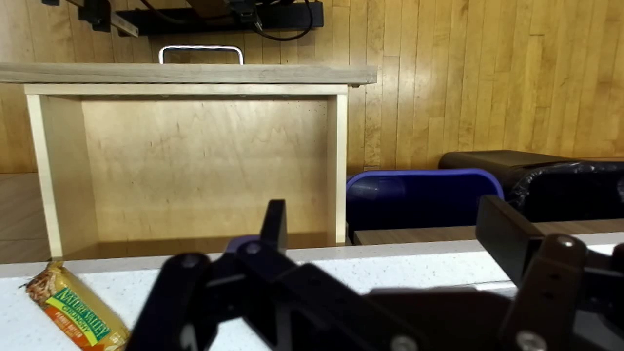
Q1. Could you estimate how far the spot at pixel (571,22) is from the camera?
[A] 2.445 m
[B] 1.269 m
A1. [B]

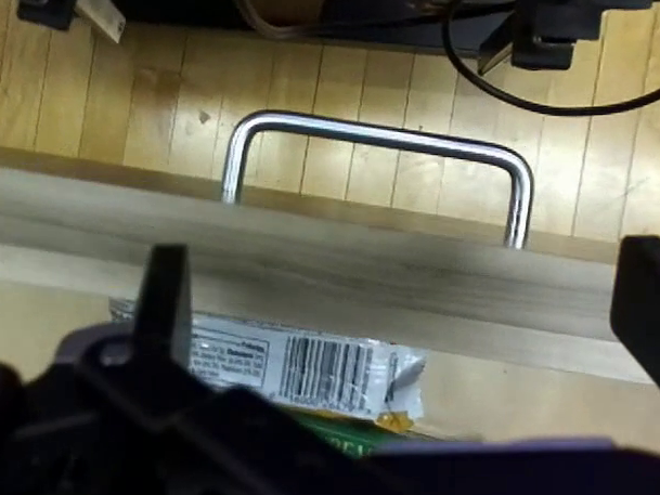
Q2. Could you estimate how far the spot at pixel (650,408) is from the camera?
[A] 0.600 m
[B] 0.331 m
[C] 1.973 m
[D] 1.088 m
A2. [B]

